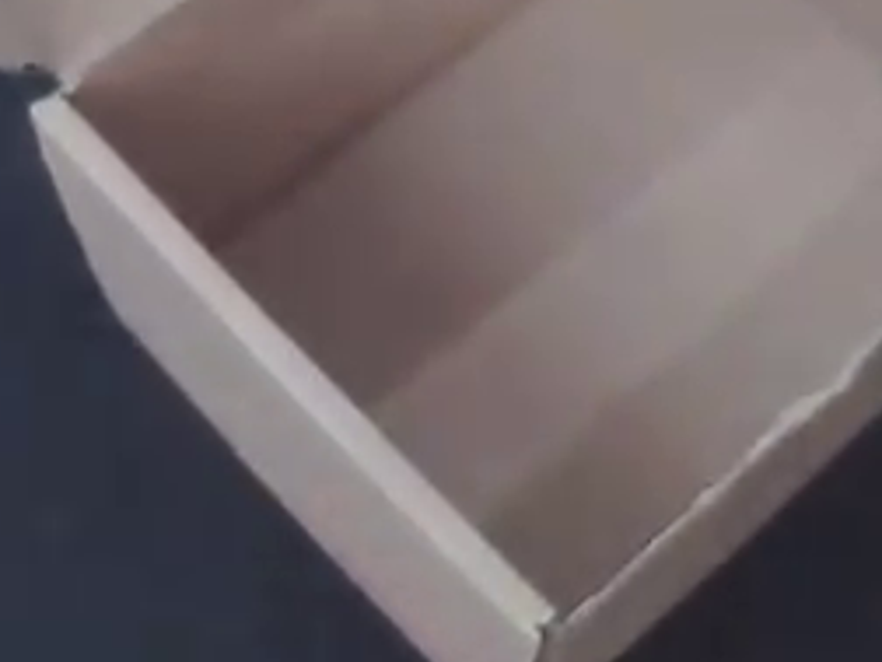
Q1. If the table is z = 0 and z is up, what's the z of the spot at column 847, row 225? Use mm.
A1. Its height is 0 mm.

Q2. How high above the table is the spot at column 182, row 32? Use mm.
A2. Its height is 84 mm.

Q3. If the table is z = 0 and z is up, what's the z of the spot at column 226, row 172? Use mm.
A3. Its height is 29 mm.

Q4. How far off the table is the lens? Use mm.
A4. It's 369 mm up.

